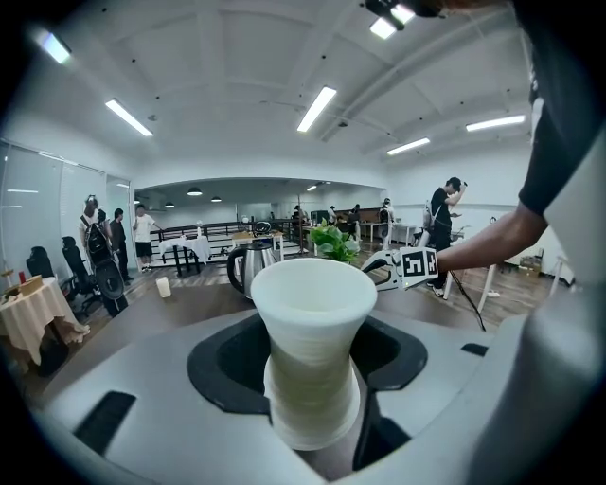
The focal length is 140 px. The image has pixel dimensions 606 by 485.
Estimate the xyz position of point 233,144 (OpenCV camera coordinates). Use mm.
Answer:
(-1717, -2253, 2765)

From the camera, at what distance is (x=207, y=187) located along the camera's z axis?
155.04 inches

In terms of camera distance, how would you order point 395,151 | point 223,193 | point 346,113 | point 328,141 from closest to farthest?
1. point 346,113
2. point 395,151
3. point 328,141
4. point 223,193

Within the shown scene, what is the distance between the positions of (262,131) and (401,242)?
209.47 inches

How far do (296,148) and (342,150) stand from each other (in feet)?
4.648

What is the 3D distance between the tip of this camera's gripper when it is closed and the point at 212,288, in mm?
659

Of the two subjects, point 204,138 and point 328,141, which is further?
point 328,141

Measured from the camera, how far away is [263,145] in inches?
118.90

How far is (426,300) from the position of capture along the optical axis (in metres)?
0.413

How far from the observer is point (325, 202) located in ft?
17.137

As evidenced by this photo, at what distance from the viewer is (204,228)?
3043mm

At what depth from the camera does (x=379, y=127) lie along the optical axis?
9.214 ft

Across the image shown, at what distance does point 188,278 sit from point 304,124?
11.670ft

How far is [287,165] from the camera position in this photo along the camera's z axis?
3.341 meters

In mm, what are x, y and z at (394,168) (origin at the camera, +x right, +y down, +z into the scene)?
(3035, -2518, 4207)

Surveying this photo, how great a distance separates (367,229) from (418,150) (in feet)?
10.355

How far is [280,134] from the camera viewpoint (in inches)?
121.90

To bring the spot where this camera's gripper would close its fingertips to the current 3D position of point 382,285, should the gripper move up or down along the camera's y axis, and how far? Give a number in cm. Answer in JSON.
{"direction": "down", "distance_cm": 6.7}

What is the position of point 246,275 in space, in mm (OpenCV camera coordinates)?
(-214, 124, 481)

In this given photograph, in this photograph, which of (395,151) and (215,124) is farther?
(395,151)

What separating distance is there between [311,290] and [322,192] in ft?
17.651

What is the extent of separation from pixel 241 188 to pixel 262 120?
2249 mm

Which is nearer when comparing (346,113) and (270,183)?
(346,113)

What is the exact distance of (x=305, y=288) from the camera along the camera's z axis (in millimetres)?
86

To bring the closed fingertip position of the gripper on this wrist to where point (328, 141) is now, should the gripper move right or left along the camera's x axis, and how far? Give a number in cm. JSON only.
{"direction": "right", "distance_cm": 59.1}

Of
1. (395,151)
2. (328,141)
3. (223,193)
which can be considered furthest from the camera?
(223,193)

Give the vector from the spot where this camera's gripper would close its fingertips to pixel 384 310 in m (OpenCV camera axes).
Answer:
(0.247, 0.175, 0.298)
